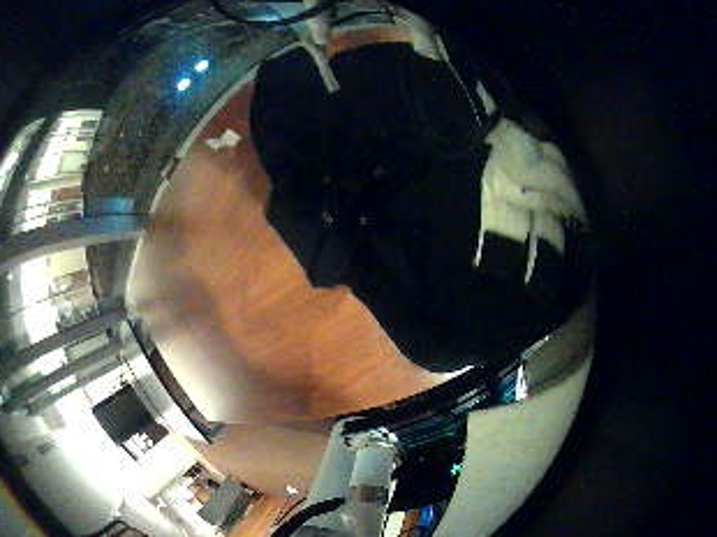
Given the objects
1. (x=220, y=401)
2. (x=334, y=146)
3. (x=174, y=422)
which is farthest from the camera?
(x=174, y=422)

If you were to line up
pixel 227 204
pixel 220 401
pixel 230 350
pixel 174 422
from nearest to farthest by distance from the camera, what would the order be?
pixel 227 204, pixel 230 350, pixel 220 401, pixel 174 422

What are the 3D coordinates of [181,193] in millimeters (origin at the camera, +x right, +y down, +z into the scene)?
(-327, -176, 214)

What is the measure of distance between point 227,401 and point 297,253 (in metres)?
0.431

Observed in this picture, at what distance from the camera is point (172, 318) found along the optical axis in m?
0.248

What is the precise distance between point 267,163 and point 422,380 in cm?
38.5

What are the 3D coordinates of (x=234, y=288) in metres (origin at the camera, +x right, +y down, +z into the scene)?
(-0.200, 0.028, 0.233)

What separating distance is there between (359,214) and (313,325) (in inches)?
6.35

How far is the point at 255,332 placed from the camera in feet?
0.788

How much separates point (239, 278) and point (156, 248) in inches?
11.62

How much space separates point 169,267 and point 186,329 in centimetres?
16.1

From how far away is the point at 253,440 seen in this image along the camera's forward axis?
1.219 meters

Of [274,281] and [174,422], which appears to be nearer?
[274,281]

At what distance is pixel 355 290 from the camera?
22.0 centimetres

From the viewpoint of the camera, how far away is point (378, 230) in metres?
0.211

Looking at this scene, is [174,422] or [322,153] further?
[174,422]

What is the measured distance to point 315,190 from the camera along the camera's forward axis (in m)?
0.203

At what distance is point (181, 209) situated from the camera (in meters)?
0.217

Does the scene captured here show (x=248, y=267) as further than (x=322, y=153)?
Yes

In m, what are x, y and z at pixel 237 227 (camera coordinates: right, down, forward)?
(-0.179, -0.071, 0.222)

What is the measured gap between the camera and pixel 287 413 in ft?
0.851

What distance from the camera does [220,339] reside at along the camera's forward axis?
0.807ft

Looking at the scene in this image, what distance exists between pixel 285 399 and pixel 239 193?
385 mm
